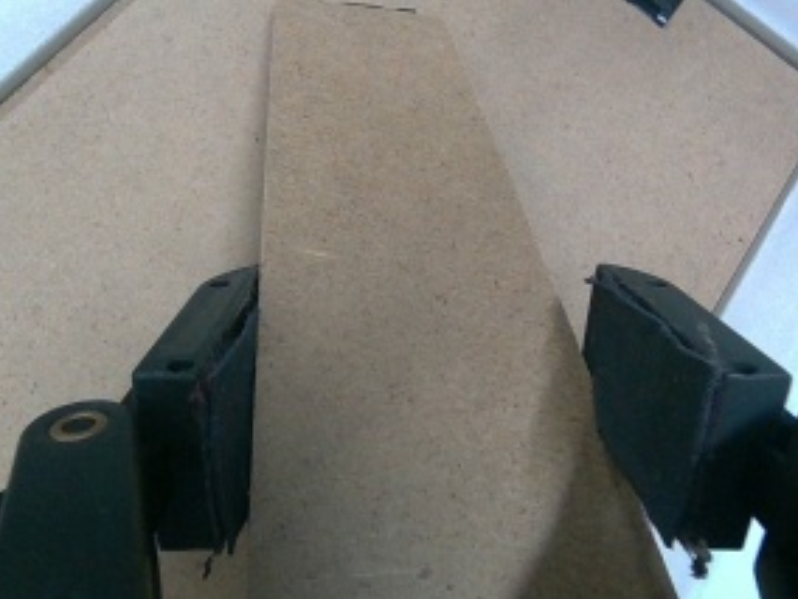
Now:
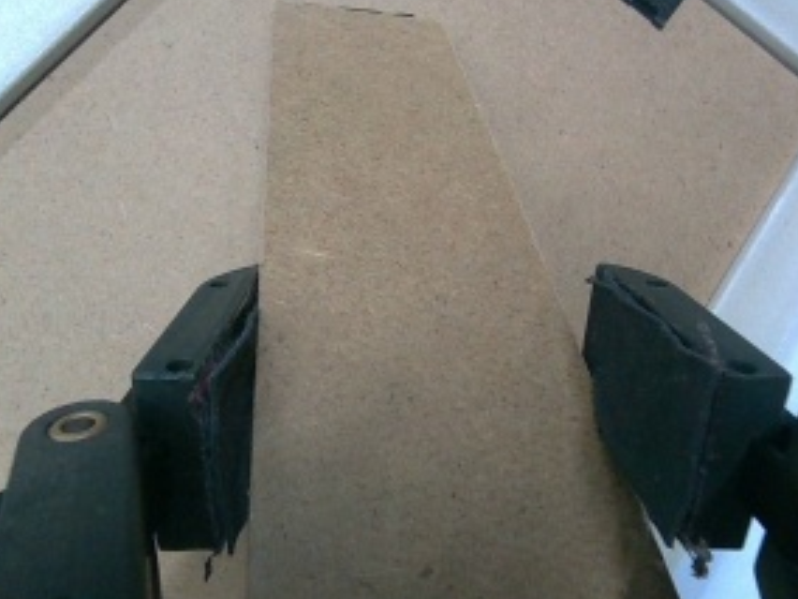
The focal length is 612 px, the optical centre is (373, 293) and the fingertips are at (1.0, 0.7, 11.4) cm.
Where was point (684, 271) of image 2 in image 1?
[695, 266]
